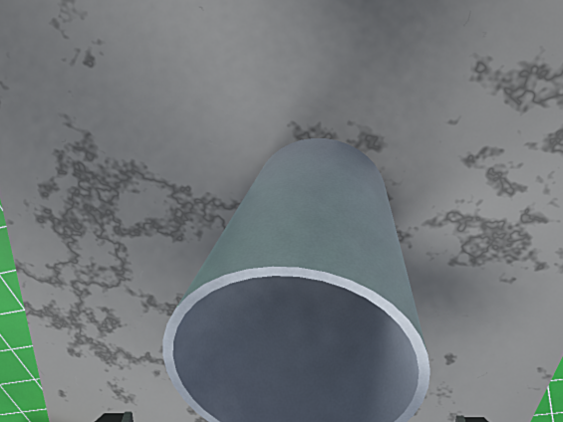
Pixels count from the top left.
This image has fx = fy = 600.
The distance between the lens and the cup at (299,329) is 22.5 centimeters.
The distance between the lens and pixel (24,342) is 32.7 centimeters.
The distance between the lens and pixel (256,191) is 20.5 centimeters.
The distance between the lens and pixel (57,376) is 33.8 centimeters.
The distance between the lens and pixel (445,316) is 27.5 centimeters.
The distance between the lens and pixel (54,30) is 22.4 centimeters.
